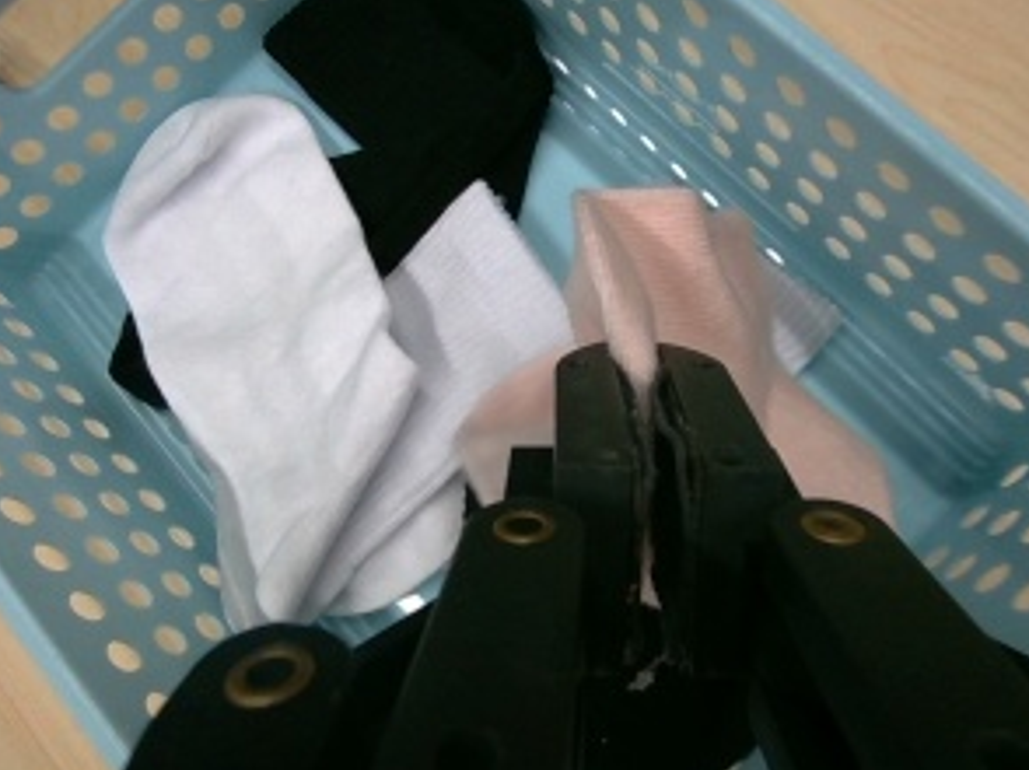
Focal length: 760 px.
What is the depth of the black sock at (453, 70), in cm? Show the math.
Physical size ≈ 6.8 cm
Opposite edges: (345, 125), (529, 32)
Size in the image = sqrt((529 - 345)^2 + (125 - 32)^2) = 206 px
Depth = focal length * physical size / size in the image = 760 * 6.8 / 206 = 25.1 cm
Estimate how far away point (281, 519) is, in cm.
21.0
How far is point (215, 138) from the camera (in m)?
0.254
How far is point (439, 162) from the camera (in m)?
0.235
